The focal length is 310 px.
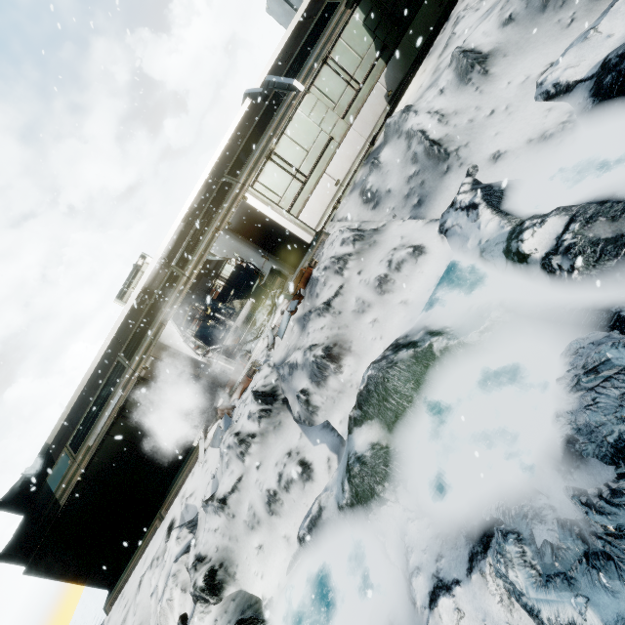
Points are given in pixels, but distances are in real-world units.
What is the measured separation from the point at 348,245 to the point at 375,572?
642 cm

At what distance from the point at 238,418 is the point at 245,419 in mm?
528

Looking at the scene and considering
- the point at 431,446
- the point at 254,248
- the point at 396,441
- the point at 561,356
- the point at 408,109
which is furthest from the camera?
the point at 254,248

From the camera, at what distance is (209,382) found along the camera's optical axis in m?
10.9

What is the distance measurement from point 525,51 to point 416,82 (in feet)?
15.6

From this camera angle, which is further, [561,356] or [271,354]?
[271,354]

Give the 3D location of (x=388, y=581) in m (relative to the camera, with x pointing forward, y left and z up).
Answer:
(3.94, -0.95, -3.39)

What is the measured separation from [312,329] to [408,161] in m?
4.87

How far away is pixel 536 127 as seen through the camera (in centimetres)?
550

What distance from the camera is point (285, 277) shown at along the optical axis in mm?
10852

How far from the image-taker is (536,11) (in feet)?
21.4

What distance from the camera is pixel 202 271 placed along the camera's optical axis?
1703 centimetres

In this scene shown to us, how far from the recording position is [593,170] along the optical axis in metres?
4.47

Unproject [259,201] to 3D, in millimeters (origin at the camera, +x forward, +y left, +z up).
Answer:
(10359, 1764, 3674)

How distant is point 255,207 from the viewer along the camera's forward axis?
1035 cm

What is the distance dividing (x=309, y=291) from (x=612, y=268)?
637cm

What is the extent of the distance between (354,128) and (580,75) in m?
6.79

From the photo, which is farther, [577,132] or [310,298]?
[310,298]

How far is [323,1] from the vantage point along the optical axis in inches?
467

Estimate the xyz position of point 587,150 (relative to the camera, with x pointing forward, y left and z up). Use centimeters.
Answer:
(462, -407, 239)

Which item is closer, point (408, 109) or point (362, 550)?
point (362, 550)

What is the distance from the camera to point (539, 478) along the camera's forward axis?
310 centimetres

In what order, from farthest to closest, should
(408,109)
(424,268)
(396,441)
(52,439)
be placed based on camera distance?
(52,439) > (408,109) > (424,268) > (396,441)
